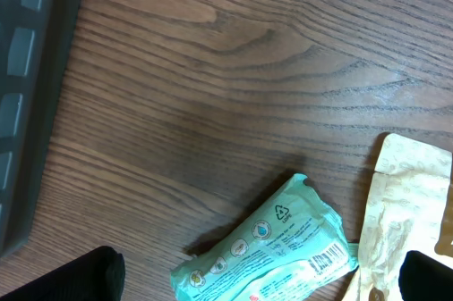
<question>Does the teal packet at (284, 255) appear on the right-hand side relative to the gripper?</question>
<answer>yes</answer>
<question>In the approach direction, what's the distance between the fingertips and the teal packet at (284, 255) (centimetres)? Roughly is fine.</question>
<answer>8 centimeters from the fingertips.</answer>
<question>distance left right from fingers to the snack bag at (452, 211) (centimetres)? Roughly is fine.</question>
<answer>Around 12 centimeters to the right.</answer>
